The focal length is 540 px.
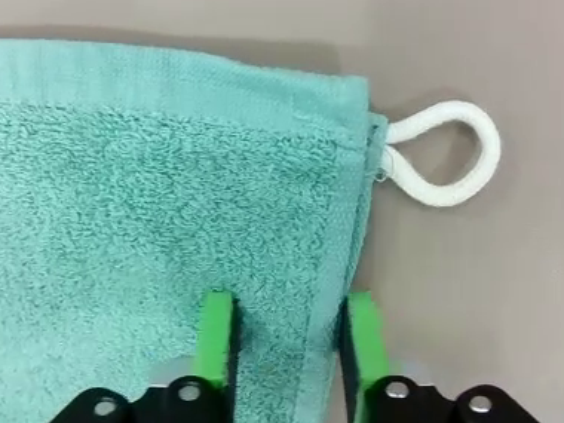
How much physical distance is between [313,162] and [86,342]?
0.098 metres

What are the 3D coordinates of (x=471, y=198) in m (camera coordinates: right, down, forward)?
(0.052, -0.003, 0.142)

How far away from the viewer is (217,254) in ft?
0.497

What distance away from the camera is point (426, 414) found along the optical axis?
95 mm

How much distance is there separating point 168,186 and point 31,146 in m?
0.043

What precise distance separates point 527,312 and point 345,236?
2.59 inches

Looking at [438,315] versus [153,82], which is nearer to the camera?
[153,82]

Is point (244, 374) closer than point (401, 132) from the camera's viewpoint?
No

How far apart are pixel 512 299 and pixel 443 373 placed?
34 millimetres

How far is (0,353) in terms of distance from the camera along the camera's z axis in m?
0.176

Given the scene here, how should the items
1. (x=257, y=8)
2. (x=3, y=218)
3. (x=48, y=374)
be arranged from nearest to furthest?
(x=257, y=8) < (x=3, y=218) < (x=48, y=374)

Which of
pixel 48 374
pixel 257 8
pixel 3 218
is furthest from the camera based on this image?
pixel 48 374

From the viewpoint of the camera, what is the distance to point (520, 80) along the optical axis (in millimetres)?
128

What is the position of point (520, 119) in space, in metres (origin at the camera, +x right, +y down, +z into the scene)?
(0.063, -0.024, 0.132)

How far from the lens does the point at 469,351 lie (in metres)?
0.161

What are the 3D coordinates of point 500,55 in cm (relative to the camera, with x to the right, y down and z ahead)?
(5.6, -3.9, 12.6)

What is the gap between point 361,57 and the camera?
13.0cm

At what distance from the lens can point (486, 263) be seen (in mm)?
149

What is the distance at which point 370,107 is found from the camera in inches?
5.29

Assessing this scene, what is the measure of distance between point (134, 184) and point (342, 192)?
57 mm

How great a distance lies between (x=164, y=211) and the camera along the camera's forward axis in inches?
5.86
